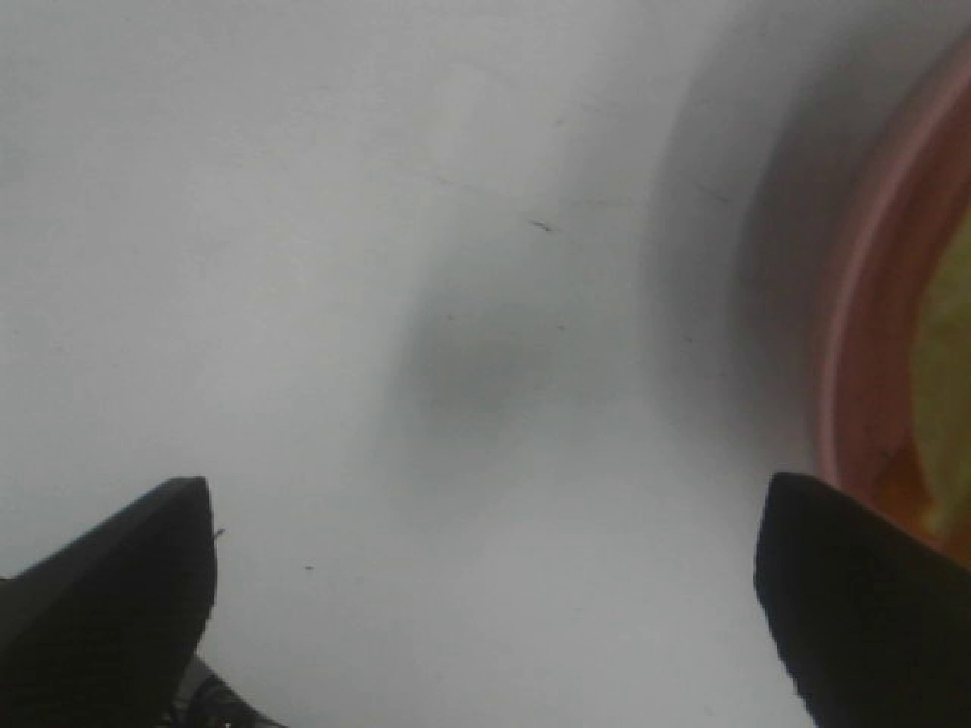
1. What horizontal-and-vertical displacement aligns the gripper with the plate near (850,349)? Round it. Tell me briefly.
About 9 cm right and 0 cm up.
2. What distance is the sandwich near (944,355) from the robot's fingertips? Round it. Tell me briefly.
Looks like 12 cm.
3. How far ahead of the fingertips is the plate near (850,349), measured along the gripper's pointing direction? Round it. Tell me briefly.
7 cm in the pointing direction.
